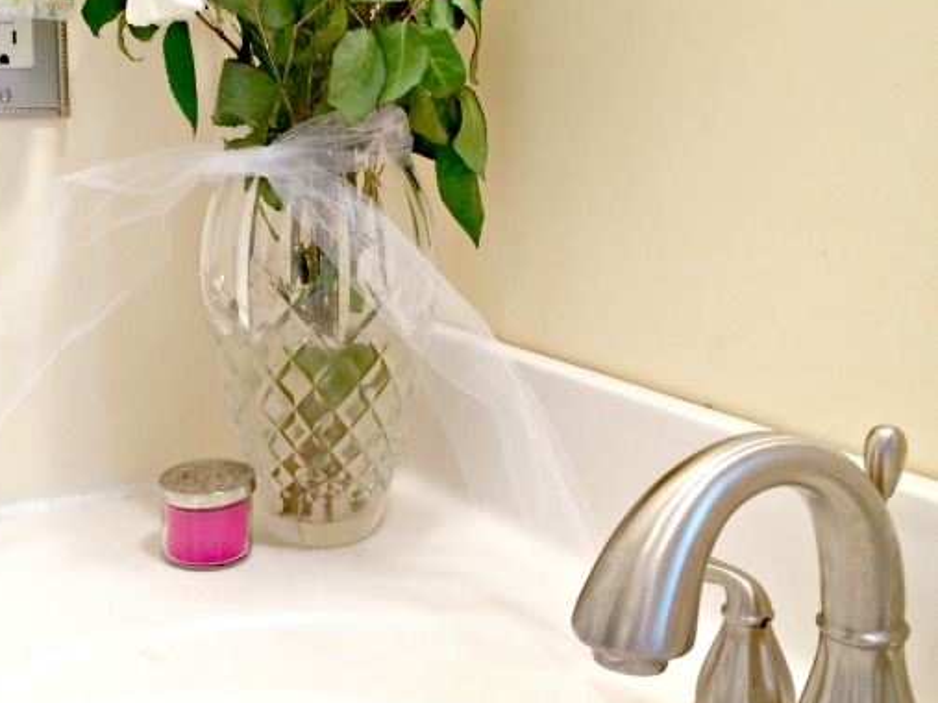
Is the clear glass vase at pixel (x=315, y=345) small enough across to fit a 0.05 metres opening?
no
Tell me how wide the small candle jar is. (in metres)
Something like 0.04 metres.
Say how far the perforated metal lid at pixel (x=206, y=483) is from the faucet spout at pixel (x=853, y=613). (in metres)
I get 0.33 metres.
Guess the length of the perforated metal lid at pixel (x=206, y=483). (in metres)
Maybe 0.04 metres.
Checking: how far is the clear glass vase at pixel (x=315, y=345) from the white tulle ribbon at pixel (x=406, y=291)? (in metres)
About 0.05 metres apart.
Can u tell how long the clear glass vase at pixel (x=315, y=345) is
(in metres)
Around 0.19 metres, longest side.
